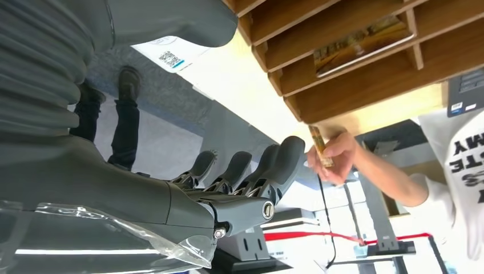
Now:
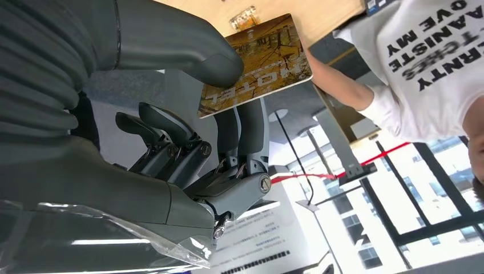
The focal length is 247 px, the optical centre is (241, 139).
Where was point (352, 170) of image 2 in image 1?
[385, 243]
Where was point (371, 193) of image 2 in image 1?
[402, 272]
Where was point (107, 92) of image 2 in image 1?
[156, 105]
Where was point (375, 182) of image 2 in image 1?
[409, 260]
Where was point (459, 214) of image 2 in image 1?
out of view
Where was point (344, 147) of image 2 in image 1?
[381, 215]
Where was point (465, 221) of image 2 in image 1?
out of view
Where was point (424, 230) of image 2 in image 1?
out of view
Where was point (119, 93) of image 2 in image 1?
[167, 109]
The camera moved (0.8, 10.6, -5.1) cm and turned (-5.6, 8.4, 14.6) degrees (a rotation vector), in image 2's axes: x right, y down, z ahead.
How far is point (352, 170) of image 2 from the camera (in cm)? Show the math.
Same point in image 1: (385, 243)
Lens distortion: small
With the camera's turn undone = (385, 243) rotated by (5.6, -8.4, -14.6) degrees = (353, 179)
Disparity in y = 179 - 170 = 9 px, too small to triangulate
Depth by eye ~ 316.0 cm
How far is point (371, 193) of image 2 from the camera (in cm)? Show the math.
Same point in image 1: (402, 272)
Lens distortion: small
With the camera's turn undone = (402, 272) rotated by (5.6, -8.4, -14.6) degrees = (372, 199)
Disparity in y = 199 - 193 = 6 px, too small to triangulate
Depth by eye ~ 496.3 cm
